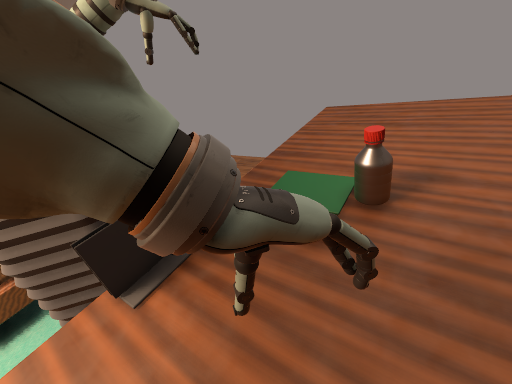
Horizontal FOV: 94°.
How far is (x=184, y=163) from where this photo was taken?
0.323 feet

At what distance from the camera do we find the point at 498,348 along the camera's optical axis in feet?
0.78

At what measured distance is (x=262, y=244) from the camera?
134 mm

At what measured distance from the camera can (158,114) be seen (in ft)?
0.32

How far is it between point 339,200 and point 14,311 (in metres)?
2.06

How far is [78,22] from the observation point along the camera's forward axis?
0.07 meters

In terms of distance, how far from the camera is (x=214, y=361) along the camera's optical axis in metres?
0.28

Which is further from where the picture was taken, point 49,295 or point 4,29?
point 49,295

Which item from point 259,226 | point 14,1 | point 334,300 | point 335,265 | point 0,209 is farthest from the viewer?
point 335,265

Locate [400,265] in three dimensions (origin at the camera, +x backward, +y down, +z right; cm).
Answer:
(-33.6, 10.3, 20.3)

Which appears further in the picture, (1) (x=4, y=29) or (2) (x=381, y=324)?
(2) (x=381, y=324)

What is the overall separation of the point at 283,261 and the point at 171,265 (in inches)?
7.79

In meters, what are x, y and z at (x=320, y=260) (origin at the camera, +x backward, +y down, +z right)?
(-0.372, 0.106, 0.100)

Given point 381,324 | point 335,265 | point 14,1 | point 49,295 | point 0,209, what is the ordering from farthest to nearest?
1. point 49,295
2. point 335,265
3. point 381,324
4. point 0,209
5. point 14,1

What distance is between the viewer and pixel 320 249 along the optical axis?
0.39 metres

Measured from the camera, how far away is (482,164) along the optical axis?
494 mm

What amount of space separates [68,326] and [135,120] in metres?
0.43

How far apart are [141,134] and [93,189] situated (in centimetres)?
2.6

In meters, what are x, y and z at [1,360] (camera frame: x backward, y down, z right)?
(-1.408, 0.990, -1.495)

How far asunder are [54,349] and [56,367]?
0.03 m

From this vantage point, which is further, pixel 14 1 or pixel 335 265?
pixel 335 265

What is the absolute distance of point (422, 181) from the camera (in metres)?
0.49

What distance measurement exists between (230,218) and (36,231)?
662 mm
